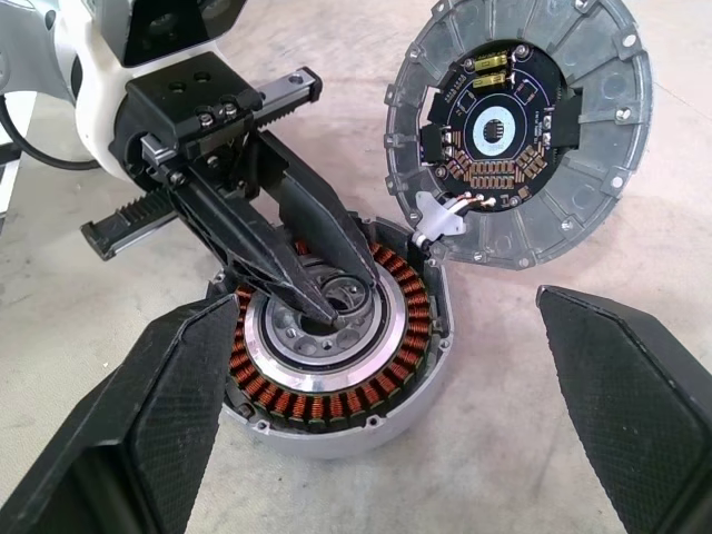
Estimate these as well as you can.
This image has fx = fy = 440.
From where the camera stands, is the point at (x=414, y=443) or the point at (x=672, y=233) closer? point at (x=414, y=443)
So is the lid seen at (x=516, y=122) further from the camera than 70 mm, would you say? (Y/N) Y
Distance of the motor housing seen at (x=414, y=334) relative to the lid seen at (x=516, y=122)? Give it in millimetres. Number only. 76
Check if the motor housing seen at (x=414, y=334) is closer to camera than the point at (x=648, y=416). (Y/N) N
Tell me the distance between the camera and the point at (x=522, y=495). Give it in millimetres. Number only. 154
